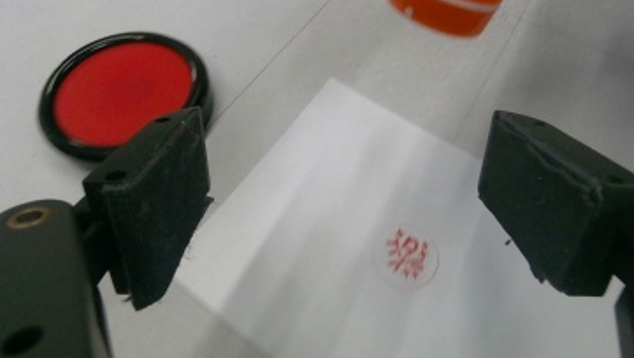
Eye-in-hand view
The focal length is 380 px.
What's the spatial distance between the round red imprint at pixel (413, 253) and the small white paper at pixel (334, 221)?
3.0 centimetres
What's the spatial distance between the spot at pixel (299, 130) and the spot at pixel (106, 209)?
10.0 centimetres
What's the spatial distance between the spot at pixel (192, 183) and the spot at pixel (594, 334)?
13.4 centimetres
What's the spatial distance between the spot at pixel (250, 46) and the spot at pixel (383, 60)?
6.5 centimetres
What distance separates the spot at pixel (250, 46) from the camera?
18.3 centimetres
